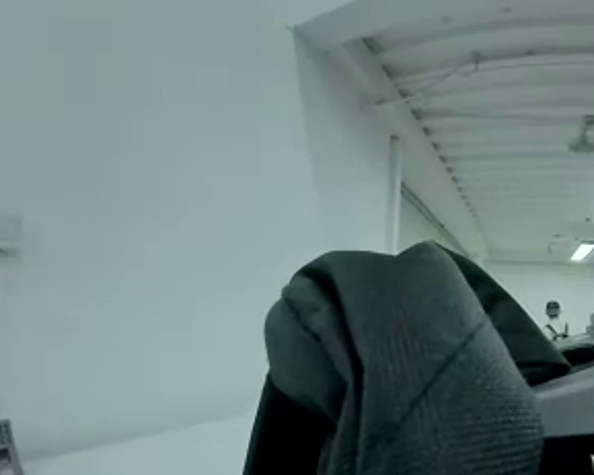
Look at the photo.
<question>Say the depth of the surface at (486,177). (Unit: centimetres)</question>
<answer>approximately 292.9cm</answer>
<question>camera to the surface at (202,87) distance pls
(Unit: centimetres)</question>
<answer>approximately 113.3cm</answer>
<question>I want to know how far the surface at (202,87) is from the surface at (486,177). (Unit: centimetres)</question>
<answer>approximately 286.1cm</answer>
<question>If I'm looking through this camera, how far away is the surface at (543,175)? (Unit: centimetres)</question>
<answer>approximately 255.3cm</answer>
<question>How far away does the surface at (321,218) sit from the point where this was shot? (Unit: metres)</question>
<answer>approximately 1.590m</answer>
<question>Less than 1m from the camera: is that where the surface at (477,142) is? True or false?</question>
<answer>false</answer>
